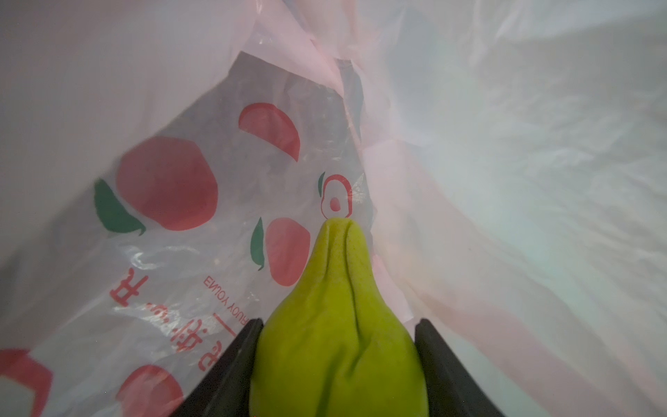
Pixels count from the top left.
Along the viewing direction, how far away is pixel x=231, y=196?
Pixel x=231, y=196 sits about 0.169m away.
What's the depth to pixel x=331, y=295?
Somewhere near 0.093m.
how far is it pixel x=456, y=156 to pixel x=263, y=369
About 0.270m apart.
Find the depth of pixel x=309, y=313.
Depth: 0.088m.
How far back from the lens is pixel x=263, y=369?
Close to 0.080m.
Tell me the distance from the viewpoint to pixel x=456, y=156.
Maybe 0.269m.
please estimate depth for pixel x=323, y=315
Close to 0.087m.
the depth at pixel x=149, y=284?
0.134m, roughly.
